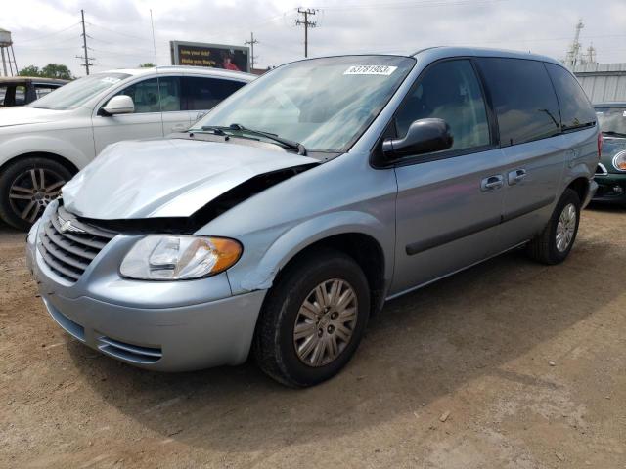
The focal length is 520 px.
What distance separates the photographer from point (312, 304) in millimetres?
2545

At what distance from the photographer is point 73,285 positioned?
2.32 meters

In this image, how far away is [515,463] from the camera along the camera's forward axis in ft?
7.18

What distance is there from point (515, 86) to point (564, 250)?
5.78 feet

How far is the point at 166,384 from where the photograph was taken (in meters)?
2.71

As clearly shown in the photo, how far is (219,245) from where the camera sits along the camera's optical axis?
7.22 feet

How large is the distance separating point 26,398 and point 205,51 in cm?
2149

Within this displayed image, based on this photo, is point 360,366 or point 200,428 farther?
point 360,366

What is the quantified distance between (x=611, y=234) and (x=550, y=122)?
2.59m

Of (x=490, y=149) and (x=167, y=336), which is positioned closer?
(x=167, y=336)

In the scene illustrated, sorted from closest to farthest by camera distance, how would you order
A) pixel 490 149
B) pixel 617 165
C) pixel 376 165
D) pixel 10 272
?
1. pixel 376 165
2. pixel 490 149
3. pixel 10 272
4. pixel 617 165

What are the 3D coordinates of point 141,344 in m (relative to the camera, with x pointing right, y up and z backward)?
(-0.74, -0.47, -2.22)

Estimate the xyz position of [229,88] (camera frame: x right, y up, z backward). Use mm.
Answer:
(-1052, 1839, -6512)

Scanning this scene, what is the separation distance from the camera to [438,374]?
2.85 m

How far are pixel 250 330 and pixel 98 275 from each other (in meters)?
0.71

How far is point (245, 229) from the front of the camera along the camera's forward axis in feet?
7.39

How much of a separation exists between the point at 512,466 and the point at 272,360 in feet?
3.72

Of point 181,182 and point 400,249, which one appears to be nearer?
point 181,182

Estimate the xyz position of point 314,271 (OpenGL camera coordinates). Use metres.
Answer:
(0.01, -0.18, -2.48)

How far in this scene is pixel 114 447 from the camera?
2236 mm

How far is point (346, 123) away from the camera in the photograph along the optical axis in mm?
2883

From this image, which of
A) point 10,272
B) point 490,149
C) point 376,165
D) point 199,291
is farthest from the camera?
point 10,272

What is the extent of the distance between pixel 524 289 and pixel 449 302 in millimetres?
738
